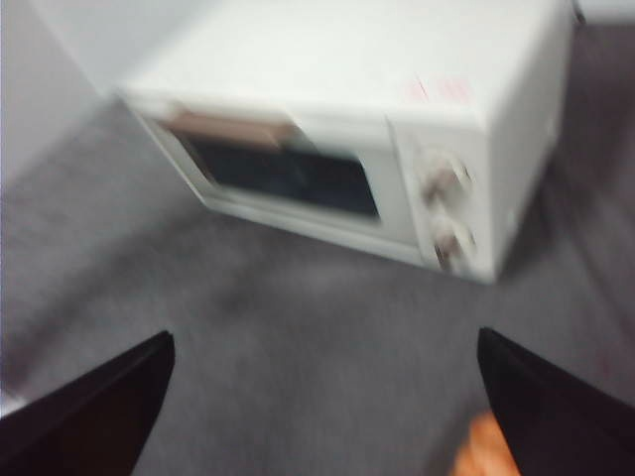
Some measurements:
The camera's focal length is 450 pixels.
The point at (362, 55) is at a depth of 34.0 cm.
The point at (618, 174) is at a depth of 44.6 cm.
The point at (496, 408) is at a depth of 11.1 cm.
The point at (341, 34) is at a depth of 37.0 cm.
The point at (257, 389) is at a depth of 41.6 cm.
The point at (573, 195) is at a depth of 44.6 cm.
